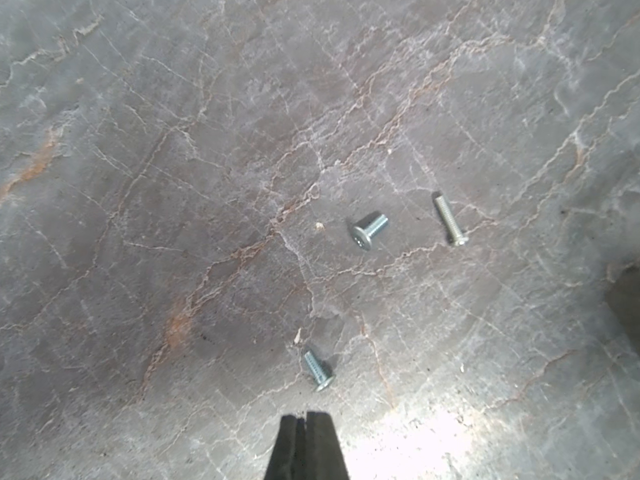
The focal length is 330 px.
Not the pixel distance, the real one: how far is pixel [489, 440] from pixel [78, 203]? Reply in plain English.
21.1 cm or so.
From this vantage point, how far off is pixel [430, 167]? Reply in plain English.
Estimated at 15.6 cm.
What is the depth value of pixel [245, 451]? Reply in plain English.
Estimated at 14.5 cm.
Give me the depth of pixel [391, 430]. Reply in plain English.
14.7 cm from the camera.
